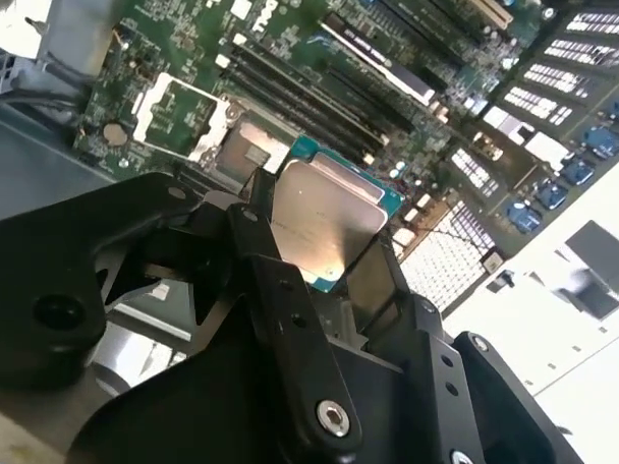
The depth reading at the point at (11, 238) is 0.068 m.
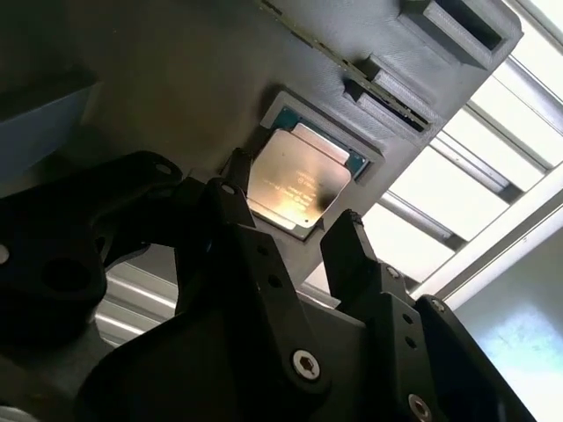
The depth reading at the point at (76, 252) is 0.066 m.
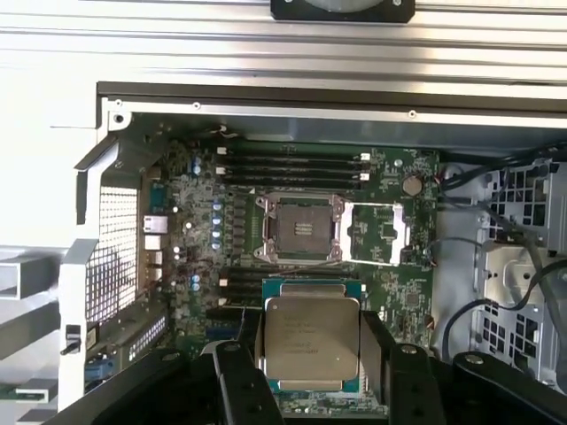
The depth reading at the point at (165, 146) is 0.334 m.
